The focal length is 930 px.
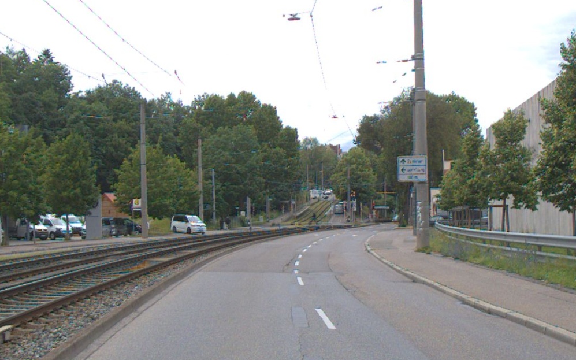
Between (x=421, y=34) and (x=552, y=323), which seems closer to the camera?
(x=552, y=323)

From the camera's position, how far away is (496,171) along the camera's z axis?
3695 centimetres

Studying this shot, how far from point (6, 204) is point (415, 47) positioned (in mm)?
30945

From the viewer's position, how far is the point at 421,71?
39.4 metres

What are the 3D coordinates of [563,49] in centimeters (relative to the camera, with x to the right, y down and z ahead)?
(769, -346, 2650)

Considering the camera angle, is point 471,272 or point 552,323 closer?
point 552,323

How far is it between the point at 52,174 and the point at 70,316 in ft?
192

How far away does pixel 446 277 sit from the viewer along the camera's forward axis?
23.9 metres

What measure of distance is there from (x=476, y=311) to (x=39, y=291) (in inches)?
367

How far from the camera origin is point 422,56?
39367 millimetres

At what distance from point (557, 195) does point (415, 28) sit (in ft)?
46.2

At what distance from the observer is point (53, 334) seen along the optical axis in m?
11.8

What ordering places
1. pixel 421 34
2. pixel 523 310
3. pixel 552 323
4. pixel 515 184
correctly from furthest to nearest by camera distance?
pixel 421 34 > pixel 515 184 > pixel 523 310 > pixel 552 323

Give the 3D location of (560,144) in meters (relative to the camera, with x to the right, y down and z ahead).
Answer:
(7.33, -0.89, 25.47)

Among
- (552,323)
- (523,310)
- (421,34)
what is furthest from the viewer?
(421,34)

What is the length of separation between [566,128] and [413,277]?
5670 millimetres

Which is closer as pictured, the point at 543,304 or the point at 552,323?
the point at 552,323

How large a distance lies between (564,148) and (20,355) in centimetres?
1977

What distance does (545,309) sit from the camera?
50.3ft

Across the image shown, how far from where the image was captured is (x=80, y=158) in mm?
71744

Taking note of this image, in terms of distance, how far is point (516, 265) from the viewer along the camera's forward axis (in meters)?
23.9

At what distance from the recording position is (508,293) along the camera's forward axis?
18534mm

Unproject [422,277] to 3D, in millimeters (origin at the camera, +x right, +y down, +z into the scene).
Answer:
(3524, 2448, 24570)
